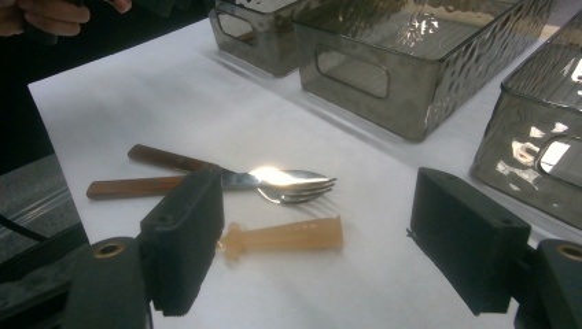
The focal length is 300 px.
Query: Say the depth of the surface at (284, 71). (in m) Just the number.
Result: 0.363
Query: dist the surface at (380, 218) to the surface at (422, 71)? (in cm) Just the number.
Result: 10.8
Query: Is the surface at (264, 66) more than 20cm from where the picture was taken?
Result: yes
